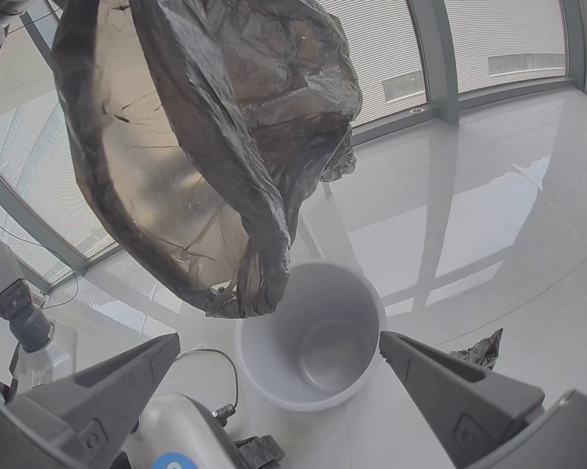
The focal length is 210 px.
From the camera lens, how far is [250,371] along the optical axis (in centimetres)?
27.2

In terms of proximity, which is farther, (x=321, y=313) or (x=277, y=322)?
(x=321, y=313)

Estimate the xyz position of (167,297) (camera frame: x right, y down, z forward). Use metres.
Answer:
(-0.540, 0.275, 0.803)

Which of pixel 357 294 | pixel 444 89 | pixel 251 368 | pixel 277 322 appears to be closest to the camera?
pixel 251 368

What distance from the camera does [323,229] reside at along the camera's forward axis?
72.3 centimetres

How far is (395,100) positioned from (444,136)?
30.6cm

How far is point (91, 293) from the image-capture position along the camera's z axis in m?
1.106

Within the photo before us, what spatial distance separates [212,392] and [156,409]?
248mm

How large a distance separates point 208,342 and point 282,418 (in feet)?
1.085

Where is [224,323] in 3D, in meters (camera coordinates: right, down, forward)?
(-0.217, 0.287, 0.627)

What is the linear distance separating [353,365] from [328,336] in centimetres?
9.2

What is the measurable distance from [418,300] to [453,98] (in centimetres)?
91.7

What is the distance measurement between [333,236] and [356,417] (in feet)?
1.643

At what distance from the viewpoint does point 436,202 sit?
1.985 ft

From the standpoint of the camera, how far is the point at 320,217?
0.765 metres

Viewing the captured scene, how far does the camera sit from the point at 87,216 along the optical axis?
109.0 centimetres

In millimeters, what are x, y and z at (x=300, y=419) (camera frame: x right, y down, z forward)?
(23, 412, 382)

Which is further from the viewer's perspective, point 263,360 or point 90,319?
point 90,319

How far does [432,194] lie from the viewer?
0.630 m

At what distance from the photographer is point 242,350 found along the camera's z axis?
0.294 meters

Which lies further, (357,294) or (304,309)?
(304,309)

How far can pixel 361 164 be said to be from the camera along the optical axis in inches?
34.34

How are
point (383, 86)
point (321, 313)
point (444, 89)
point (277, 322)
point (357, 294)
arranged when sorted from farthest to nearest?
1. point (383, 86)
2. point (444, 89)
3. point (321, 313)
4. point (277, 322)
5. point (357, 294)
